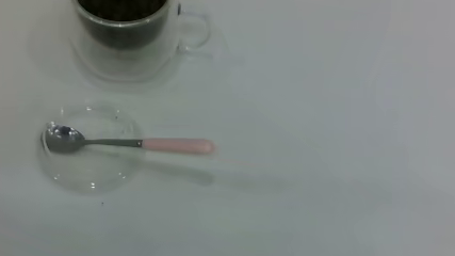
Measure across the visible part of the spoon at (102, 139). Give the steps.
Real size ≈ 13.7 cm
Edges: (45, 139), (208, 140)
Apparent size = √((208 − 45)² + (140 − 139)²) = 163 px
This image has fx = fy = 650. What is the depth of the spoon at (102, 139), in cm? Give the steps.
Distance = focal length × real size ÷ apparent size = 650 × 13.7 ÷ 163 = 54.6 cm
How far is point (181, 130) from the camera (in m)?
0.556
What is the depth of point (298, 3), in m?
0.630
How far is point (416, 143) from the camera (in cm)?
56.1
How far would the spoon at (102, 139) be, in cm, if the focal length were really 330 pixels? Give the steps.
Distance = focal length × real size ÷ apparent size = 330 × 13.7 ÷ 163 = 27.7 cm
